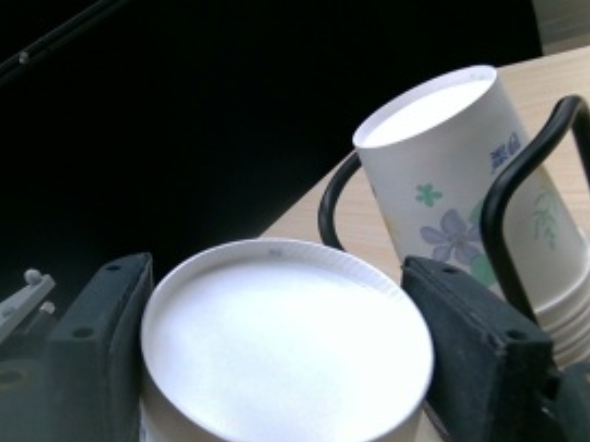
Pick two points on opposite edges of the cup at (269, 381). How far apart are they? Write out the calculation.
Real size ≈ 4.7 cm
Opposite edges: (144, 381), (429, 381)
Size in pixels = 429 - 144 = 285 px
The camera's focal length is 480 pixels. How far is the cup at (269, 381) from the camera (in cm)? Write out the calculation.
Distance = focal length × real size / size in pixels = 480 × 4.7 / 285 = 7.9 cm
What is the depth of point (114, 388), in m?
0.072
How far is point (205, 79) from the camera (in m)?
1.082
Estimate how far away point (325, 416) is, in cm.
7.4
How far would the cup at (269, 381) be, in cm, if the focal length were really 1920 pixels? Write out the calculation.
Distance = focal length × real size / size in pixels = 1920 × 4.7 / 285 = 31.7 cm
